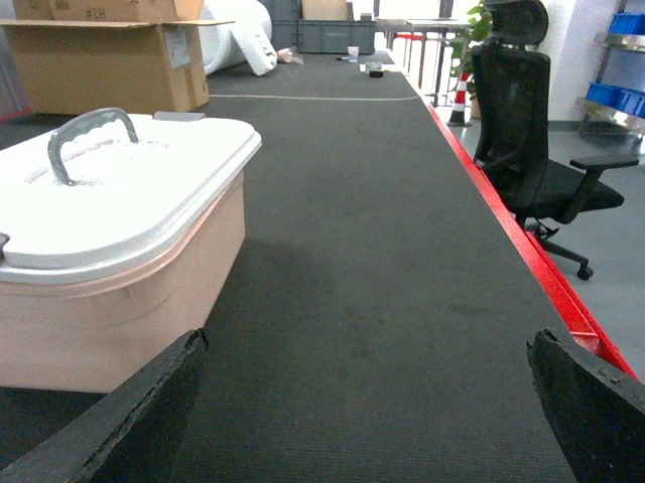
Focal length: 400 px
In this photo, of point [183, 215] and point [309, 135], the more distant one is point [309, 135].
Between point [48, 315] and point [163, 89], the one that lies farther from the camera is point [163, 89].
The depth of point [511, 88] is 146.7 centimeters.
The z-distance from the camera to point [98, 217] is 27.6 centimeters.
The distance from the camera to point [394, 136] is 104.6 centimeters.
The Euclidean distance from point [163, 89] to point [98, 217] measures 100.1 centimeters.
